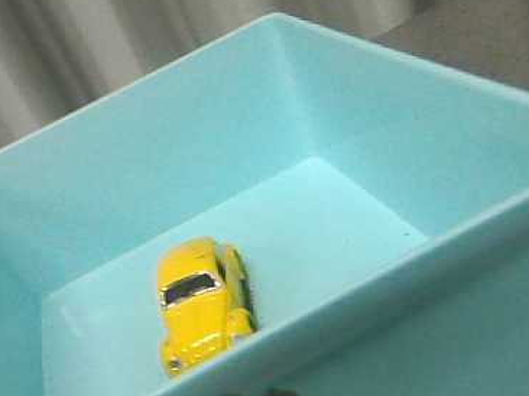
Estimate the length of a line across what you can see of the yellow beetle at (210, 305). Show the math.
True size ~ 4.4 cm
Edges: (161, 308), (249, 303)
Apparent size = sqrt((249 - 161)**2 + (308 - 303)**2) = 88 px
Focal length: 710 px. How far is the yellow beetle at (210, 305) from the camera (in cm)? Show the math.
Distance from the camera = focal length * true size / apparent size = 710 * 4.4 / 88 = 35.5 cm
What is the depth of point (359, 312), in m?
0.184
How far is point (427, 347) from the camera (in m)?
0.196
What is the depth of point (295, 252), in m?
0.396
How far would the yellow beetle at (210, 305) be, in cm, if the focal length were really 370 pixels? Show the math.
Distance from the camera = focal length * true size / apparent size = 370 * 4.4 / 88 = 18.5 cm
